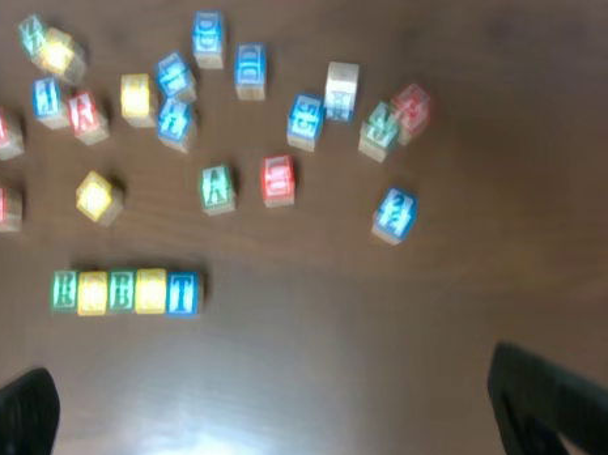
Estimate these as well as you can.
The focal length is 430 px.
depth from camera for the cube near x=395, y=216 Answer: Roughly 40.1cm
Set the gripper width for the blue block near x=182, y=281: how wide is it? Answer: Roughly 3.1cm
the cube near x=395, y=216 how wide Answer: Roughly 3.3cm
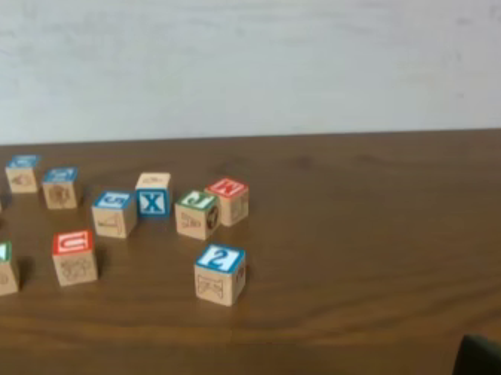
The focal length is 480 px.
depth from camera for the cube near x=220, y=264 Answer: Roughly 34.6cm
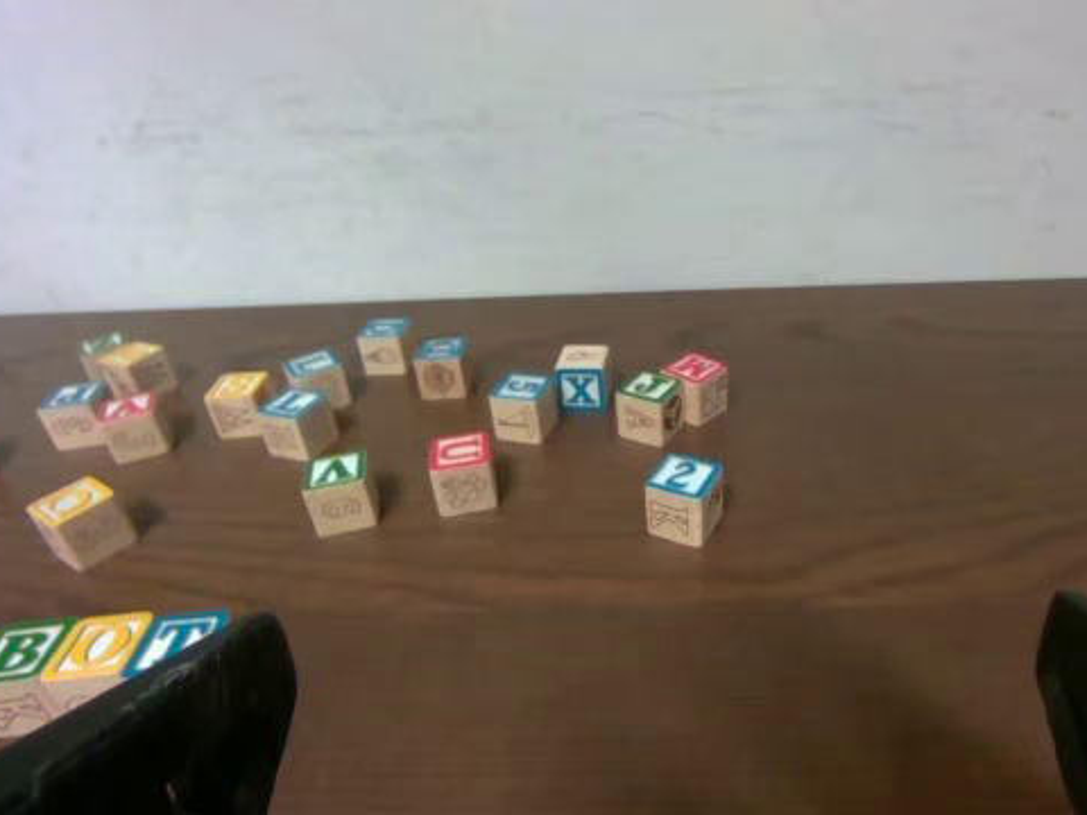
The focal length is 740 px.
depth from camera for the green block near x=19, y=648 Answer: Roughly 27.8cm
